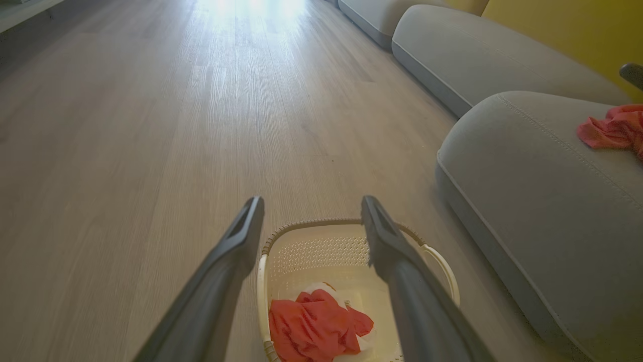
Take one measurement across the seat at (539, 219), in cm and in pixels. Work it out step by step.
Actual size ≈ 52.1 cm
Endpoints: (539, 93), (539, 335)
Apparent size = 335 − 93 = 242 px
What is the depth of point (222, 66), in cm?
114.4
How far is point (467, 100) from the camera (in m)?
1.080
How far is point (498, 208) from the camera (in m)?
0.538
